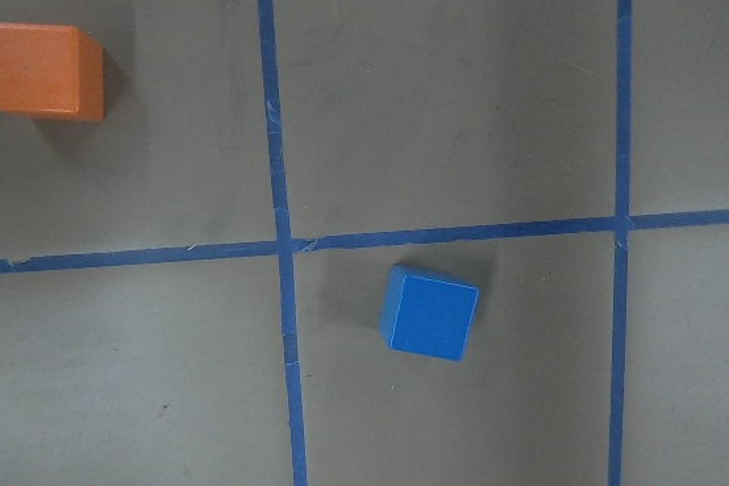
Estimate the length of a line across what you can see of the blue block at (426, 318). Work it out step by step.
Real span: about 5.2 cm
Endpoints: (420, 353), (436, 272)
Span in pixels = sqrt((436 - 420)^2 + (353 - 272)^2) = 83 px
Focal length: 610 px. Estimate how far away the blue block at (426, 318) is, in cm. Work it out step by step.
Depth = focal length * real span / span in pixels = 610 * 5.2 / 83 = 38.2 cm
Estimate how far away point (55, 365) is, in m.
0.432
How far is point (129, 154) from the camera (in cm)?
40.9
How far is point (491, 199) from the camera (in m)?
0.422
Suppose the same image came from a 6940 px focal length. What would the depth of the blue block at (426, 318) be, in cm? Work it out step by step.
Depth = focal length * real span / span in pixels = 6940 * 5.2 / 83 = 434.8 cm
